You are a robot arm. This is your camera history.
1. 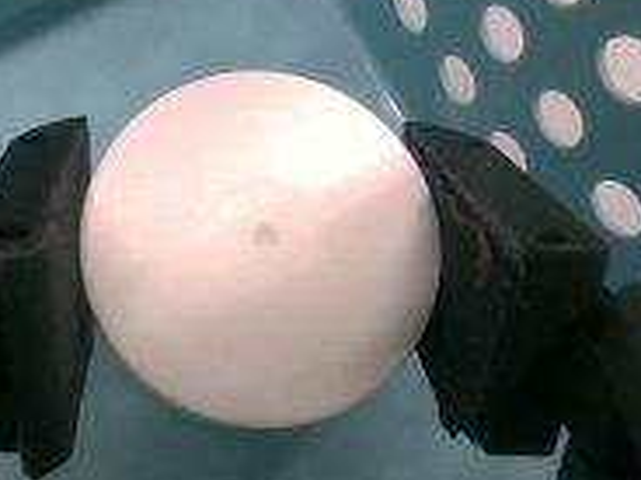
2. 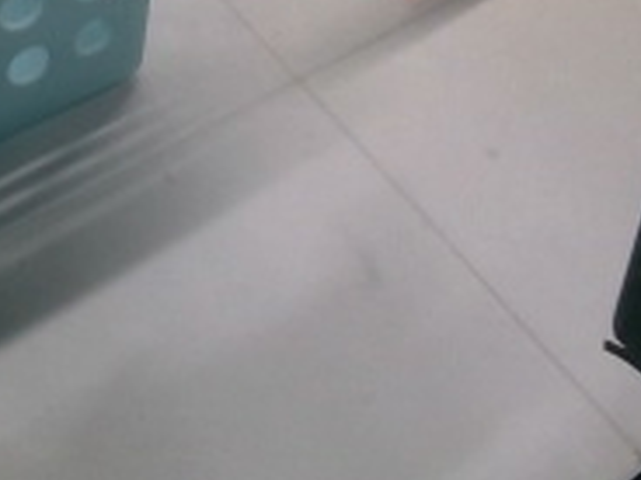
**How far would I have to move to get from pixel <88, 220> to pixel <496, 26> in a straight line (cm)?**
11.9 centimeters.

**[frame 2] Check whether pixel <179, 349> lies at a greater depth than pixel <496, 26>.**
No.

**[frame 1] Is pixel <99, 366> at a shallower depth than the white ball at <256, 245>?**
No.

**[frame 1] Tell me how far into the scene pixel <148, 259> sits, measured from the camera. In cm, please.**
8.2 centimeters.

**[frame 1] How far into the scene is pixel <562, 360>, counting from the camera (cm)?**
8.4 centimeters.

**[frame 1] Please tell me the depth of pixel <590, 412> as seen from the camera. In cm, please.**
8.2 centimeters.

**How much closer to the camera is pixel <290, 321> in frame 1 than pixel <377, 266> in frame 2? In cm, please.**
8.0 centimeters.

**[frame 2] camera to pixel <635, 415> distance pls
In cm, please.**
16.0 centimeters.

